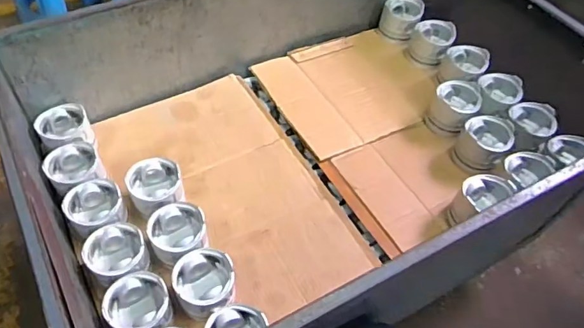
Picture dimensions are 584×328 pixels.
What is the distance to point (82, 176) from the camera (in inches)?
34.46

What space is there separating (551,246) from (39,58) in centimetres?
149.1

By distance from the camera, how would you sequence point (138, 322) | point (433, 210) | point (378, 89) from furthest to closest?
point (378, 89)
point (433, 210)
point (138, 322)

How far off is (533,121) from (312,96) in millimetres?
515

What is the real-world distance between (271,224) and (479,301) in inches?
27.81

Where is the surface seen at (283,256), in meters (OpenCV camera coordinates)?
(-0.018, 0.181, 0.897)

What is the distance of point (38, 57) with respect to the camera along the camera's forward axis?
0.901 metres

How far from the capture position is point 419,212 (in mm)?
980

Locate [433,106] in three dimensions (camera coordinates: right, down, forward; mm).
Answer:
(337, -138, 1140)

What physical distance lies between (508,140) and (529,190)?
348mm

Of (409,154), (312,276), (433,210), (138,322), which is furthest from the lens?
(409,154)

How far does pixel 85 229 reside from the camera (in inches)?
32.21

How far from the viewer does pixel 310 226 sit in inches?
36.75

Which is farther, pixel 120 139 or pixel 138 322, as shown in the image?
pixel 120 139

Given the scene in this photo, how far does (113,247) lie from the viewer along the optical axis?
805 mm

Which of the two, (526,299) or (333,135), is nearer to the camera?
(333,135)

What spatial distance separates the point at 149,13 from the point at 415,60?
0.703 m

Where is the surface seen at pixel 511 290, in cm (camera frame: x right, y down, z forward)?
(59.1, 34.5, 127.8)

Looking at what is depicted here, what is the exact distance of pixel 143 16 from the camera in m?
0.978

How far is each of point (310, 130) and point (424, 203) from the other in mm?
305

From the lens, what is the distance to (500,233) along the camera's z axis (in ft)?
4.208

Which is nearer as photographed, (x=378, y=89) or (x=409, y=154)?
(x=409, y=154)

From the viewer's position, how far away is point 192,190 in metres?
0.987
